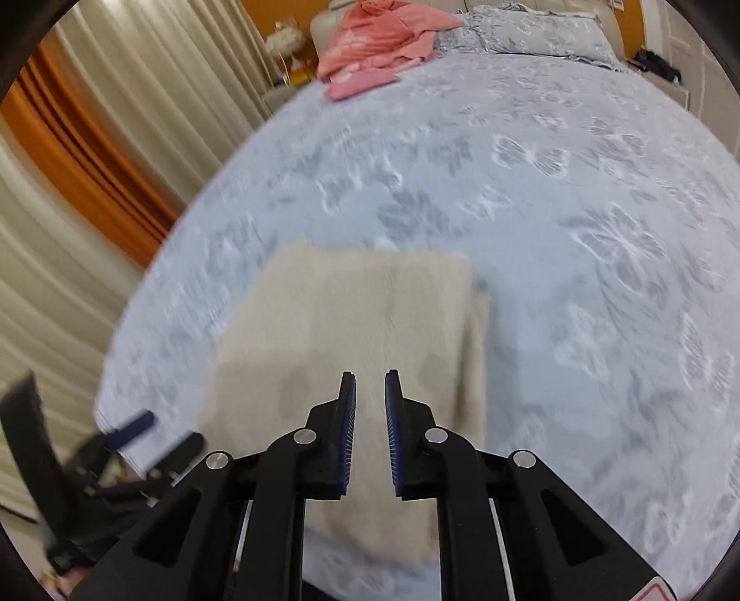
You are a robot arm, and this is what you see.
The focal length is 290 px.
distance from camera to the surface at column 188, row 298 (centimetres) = 42.2
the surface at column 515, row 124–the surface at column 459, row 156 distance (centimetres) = 17.0
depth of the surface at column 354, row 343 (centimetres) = 21.1
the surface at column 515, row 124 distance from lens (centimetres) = 40.2
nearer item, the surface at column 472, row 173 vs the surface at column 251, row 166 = surface at column 472, row 173
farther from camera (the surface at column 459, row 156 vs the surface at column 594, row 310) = surface at column 459, row 156
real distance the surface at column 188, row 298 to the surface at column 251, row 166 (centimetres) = 41.8
